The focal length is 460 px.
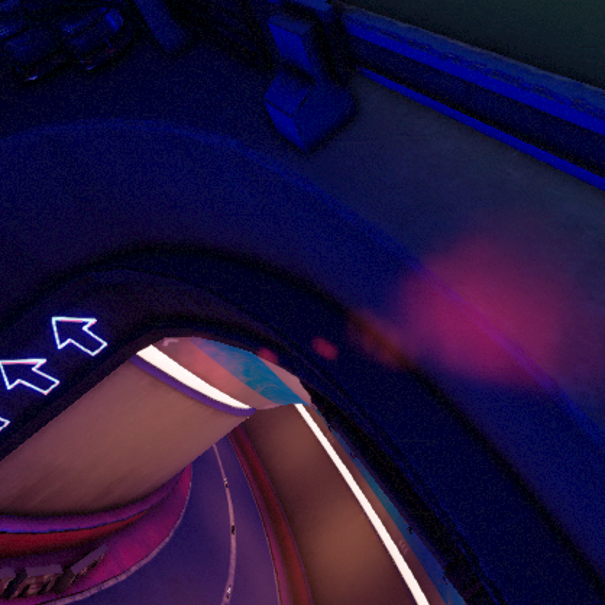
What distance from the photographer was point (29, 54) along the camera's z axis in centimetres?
715

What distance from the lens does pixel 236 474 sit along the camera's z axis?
138 ft

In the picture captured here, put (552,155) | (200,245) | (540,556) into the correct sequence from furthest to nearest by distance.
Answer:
(200,245)
(540,556)
(552,155)

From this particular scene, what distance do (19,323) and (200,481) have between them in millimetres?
27203

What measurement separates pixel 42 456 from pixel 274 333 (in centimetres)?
978

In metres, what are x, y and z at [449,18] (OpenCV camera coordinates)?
(0.94, -1.80, 3.22)

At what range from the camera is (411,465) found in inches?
189

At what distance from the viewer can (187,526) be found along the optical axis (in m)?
25.8

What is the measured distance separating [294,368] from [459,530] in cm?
464

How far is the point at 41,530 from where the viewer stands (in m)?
13.8

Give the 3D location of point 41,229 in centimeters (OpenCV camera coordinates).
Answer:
(-454, -123, 811)

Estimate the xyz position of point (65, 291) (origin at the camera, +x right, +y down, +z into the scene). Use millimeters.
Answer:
(-4587, -172, 8926)

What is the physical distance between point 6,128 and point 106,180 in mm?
1547

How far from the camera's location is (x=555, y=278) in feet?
8.75

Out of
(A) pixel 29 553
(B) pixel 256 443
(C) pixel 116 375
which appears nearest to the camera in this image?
(C) pixel 116 375

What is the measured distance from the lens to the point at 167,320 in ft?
34.2

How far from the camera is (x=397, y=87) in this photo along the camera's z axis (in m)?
3.38

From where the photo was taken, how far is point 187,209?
6839 millimetres

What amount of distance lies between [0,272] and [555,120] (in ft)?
29.6

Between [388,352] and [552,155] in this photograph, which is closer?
[552,155]

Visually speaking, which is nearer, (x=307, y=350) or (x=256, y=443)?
(x=307, y=350)

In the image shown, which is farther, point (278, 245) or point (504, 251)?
point (278, 245)

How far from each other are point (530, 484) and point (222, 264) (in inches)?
212
